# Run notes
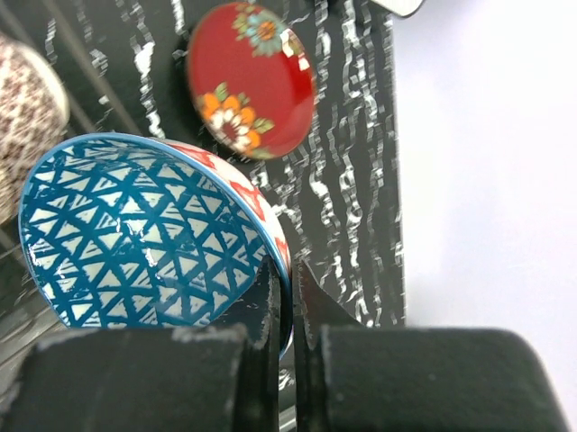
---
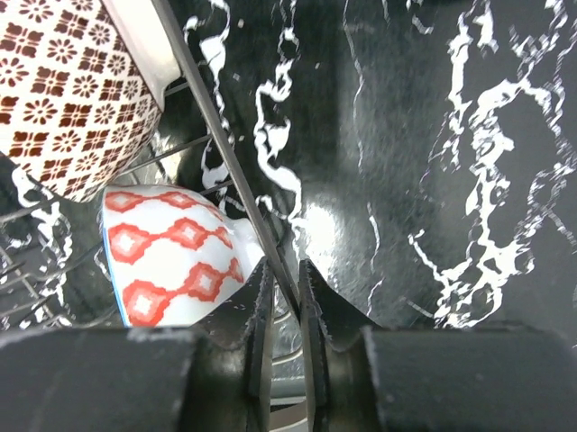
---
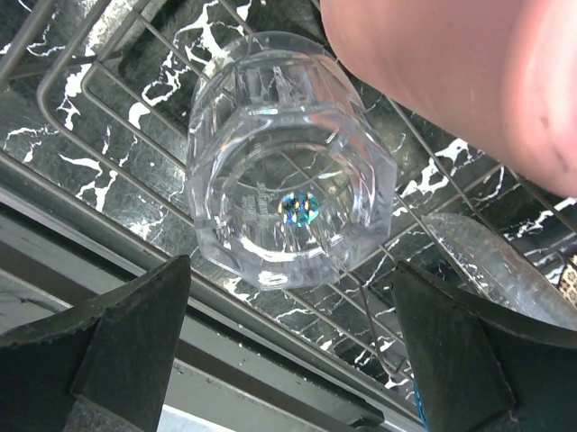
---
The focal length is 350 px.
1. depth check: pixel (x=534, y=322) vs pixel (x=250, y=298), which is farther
It would be pixel (x=250, y=298).
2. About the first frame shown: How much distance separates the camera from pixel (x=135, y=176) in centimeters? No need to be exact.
16 cm from the camera.
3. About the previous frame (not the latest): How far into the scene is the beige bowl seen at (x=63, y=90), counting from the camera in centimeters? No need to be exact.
The beige bowl seen at (x=63, y=90) sits about 13 cm away.
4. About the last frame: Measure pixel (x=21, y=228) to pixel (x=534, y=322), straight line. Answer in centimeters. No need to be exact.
About 28 cm apart.
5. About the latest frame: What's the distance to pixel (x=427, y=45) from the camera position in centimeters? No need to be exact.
Pixel (x=427, y=45) sits about 7 cm away.
